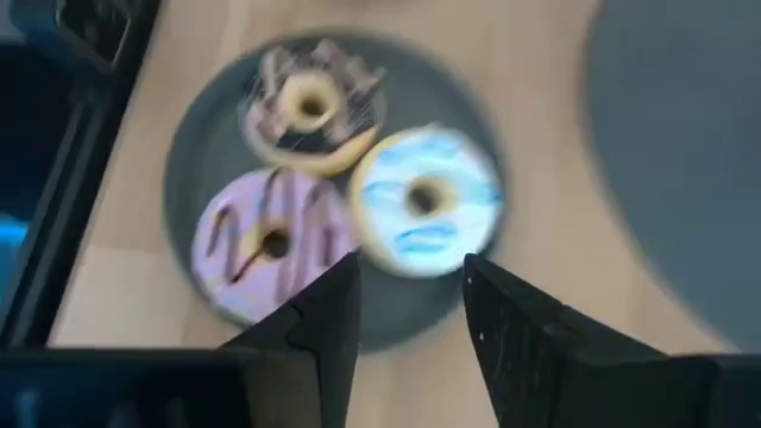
From the camera's view, relative to the donut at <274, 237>, the grey plate at <406, 303> is on the right.
best vertical move in the frame to get away from the grey plate at <406, 303>: up
The answer for where the donut is vertically in the image relative to the grey plate at <406, 303> is up.
